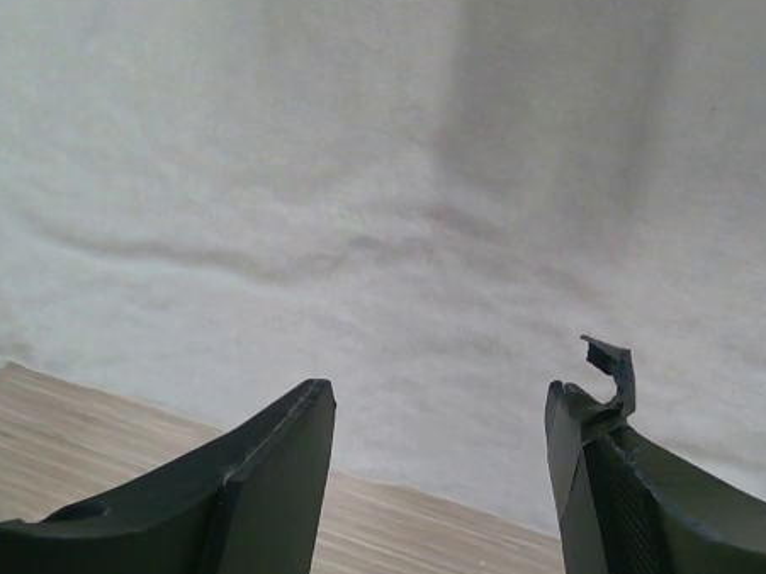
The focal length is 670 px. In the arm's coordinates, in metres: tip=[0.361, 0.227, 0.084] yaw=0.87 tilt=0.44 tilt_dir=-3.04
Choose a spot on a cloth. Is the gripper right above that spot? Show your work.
Cloth: at (233, 151)
Spot straight below the gripper: (511, 260)
Gap right in the image: about -0.092 m
Gap up in the image: about 0.024 m
Image right, in the arm's axes = (cos(yaw), sin(yaw)) = (cos(0.87), sin(0.87)) = (0.645, 0.764)
Image up, in the arm's axes = (-sin(yaw), cos(yaw)) = (-0.764, 0.645)
Move = gap right * image right + gap up * image up = -0.092 * (0.645, 0.764) + 0.024 * (-0.764, 0.645) = (-0.078, -0.055) m
Target = tip + move = (0.361, 0.227) + (-0.078, -0.055) = (0.283, 0.172) m
Distance to move = sqrt((-0.078)^2 + (-0.055)^2) = 0.095 m
Lined up (within 0.02 m)? 0.095 >= 0.02, so no
